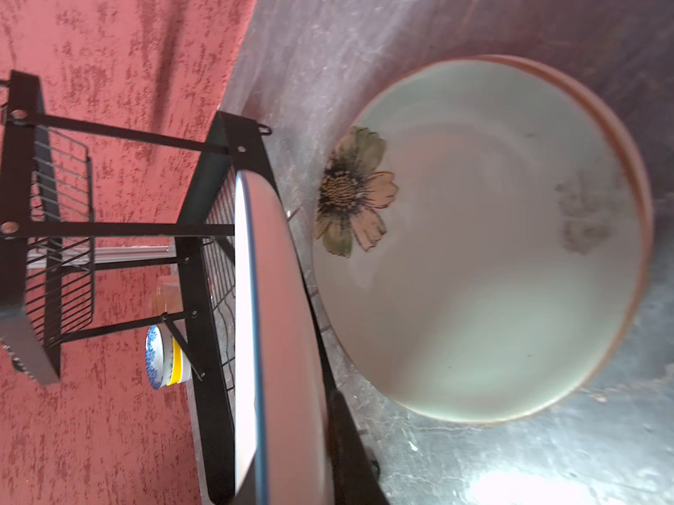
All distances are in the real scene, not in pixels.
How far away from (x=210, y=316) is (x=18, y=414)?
55.4 centimetres

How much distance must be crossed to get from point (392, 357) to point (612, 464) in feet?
0.37

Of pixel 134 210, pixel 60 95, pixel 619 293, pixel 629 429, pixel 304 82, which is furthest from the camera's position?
pixel 134 210

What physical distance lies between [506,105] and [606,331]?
10.5 centimetres

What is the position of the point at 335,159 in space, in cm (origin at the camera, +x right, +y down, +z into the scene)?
(-0.2, -7.2, 24.1)

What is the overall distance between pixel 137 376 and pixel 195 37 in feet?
2.55

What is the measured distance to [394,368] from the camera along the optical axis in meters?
0.22

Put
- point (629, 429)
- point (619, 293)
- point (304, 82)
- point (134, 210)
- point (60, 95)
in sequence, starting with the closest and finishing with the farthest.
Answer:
point (619, 293), point (629, 429), point (304, 82), point (60, 95), point (134, 210)

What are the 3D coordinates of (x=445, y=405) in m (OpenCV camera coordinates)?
(0.063, 0.085, 0.182)

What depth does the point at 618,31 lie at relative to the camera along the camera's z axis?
0.14 m

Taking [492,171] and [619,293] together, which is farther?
[492,171]

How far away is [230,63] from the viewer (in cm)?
47.2

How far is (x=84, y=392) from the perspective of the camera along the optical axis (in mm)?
656

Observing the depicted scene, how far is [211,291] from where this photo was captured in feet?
1.62

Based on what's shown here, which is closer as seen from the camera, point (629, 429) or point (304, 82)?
point (629, 429)

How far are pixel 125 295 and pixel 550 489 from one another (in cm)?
97.2

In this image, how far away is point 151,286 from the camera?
850 mm

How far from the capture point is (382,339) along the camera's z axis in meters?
0.23

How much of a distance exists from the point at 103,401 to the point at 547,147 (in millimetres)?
954

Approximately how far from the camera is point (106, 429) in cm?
65.5

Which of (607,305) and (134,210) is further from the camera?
(134,210)

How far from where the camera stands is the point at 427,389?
0.20 metres

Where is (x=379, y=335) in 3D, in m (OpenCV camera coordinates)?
(0.031, 0.060, 0.231)
